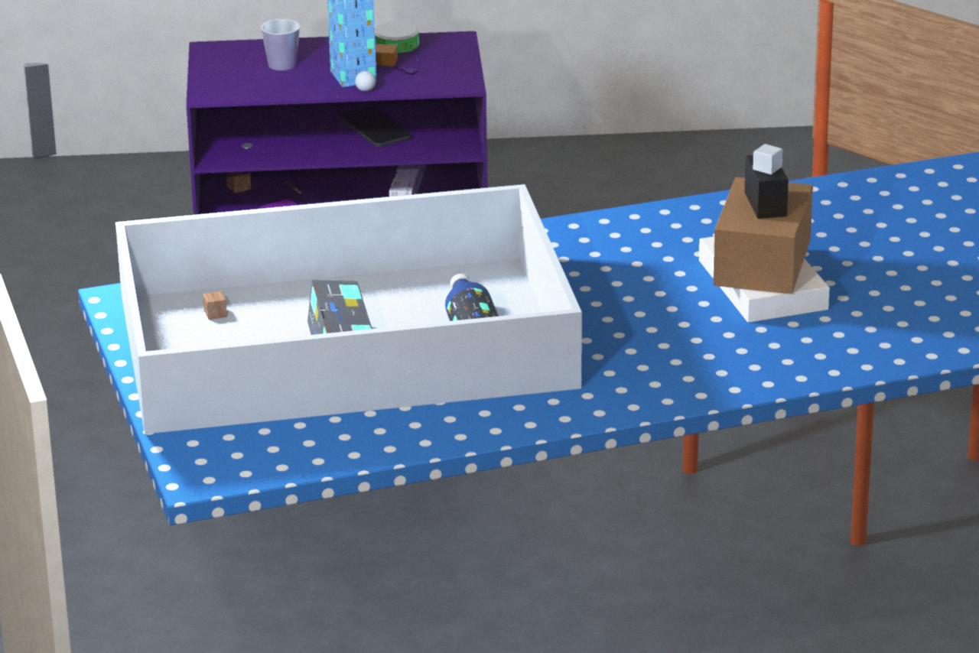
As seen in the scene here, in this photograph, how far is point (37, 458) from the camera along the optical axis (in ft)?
12.322

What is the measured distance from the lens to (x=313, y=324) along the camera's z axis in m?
4.205

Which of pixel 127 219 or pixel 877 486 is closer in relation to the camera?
pixel 877 486

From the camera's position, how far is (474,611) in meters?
5.176

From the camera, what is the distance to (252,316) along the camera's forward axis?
430.0 cm

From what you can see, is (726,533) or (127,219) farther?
(127,219)

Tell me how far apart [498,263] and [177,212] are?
2223 mm

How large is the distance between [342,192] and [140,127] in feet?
3.940

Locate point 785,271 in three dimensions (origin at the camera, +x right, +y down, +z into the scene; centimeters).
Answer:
(42.0, -7.8, 425.1)

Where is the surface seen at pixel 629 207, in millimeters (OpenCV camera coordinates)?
(216, -183, 4597)

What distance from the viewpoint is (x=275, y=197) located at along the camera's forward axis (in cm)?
569.1

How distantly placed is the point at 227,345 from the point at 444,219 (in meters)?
0.529

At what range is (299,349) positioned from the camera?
13.133ft

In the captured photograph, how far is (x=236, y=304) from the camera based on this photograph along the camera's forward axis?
4331 millimetres

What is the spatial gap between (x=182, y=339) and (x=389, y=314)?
11.80 inches

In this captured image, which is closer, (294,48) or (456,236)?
(456,236)

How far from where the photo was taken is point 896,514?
5430 millimetres
